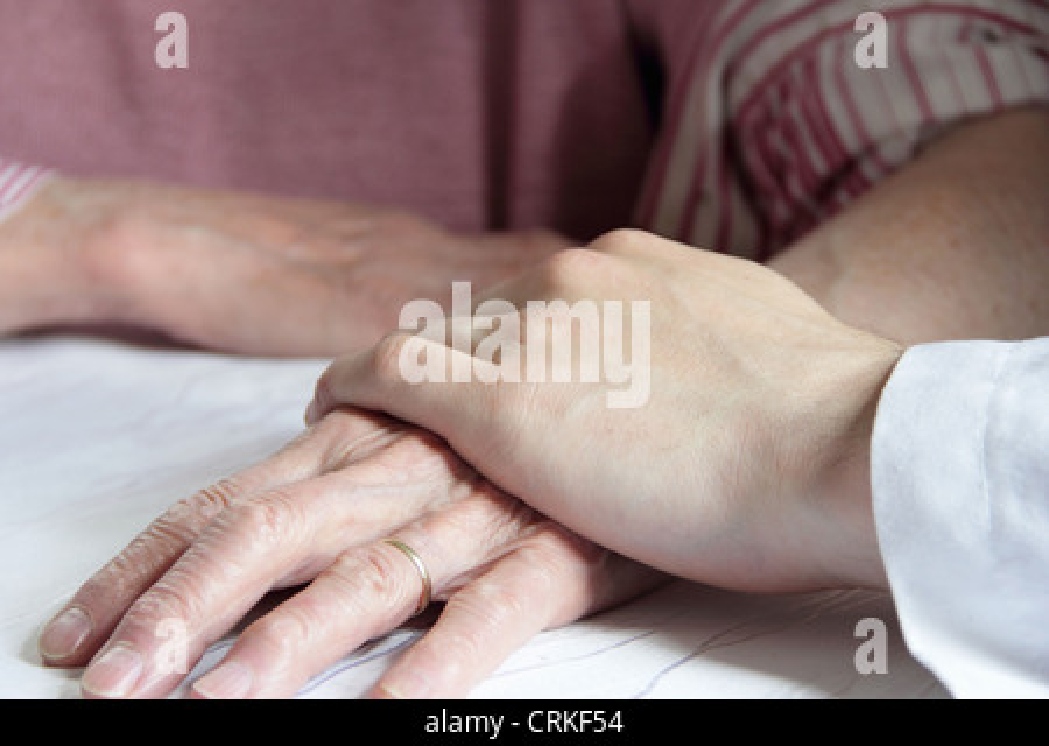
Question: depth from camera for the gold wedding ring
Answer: About 0.518 meters

